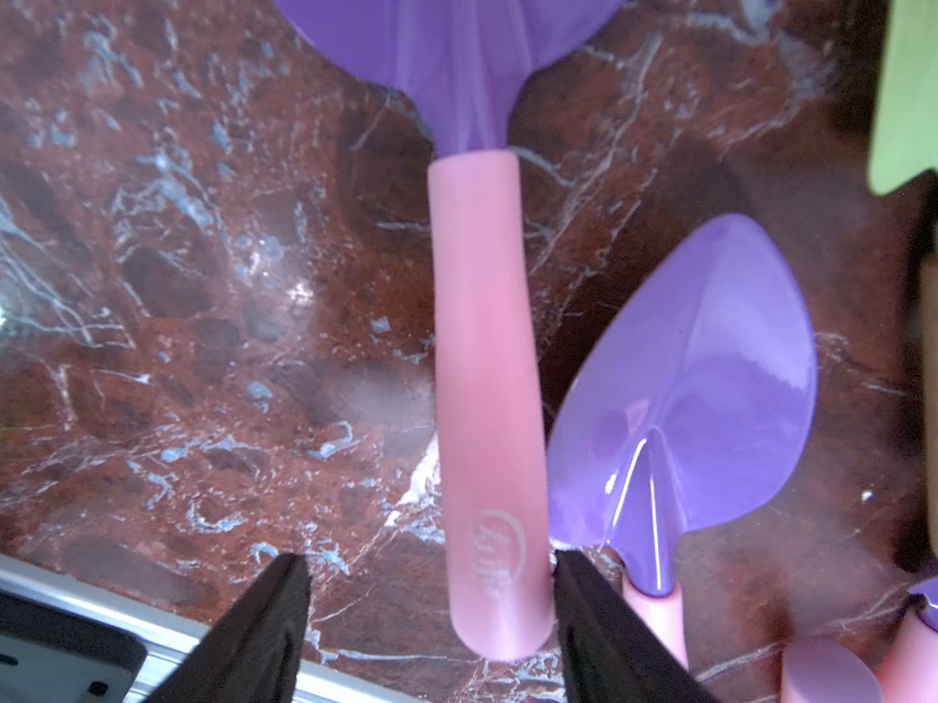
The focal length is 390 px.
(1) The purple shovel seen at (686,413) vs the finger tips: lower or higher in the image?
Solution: higher
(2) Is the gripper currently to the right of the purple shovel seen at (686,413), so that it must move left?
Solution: no
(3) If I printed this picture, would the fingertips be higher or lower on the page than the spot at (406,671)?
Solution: higher
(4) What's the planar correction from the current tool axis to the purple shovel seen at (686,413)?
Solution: 2.6 inches right; 1.1 inches up
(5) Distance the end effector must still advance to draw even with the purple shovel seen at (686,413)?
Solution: about 0.8 inches
